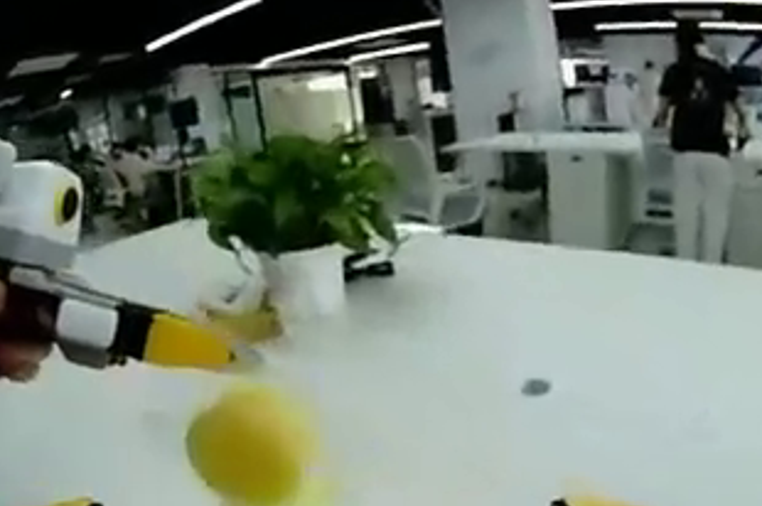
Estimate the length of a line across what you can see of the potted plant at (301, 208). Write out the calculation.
True size ≈ 26.1 cm
Endpoints: (254, 252), (367, 150)
Size in pixels = √((367 − 254)² + (252 − 150)²) = 152 px
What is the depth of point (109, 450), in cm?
58.9
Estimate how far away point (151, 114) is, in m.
5.743
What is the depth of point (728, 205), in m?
2.125
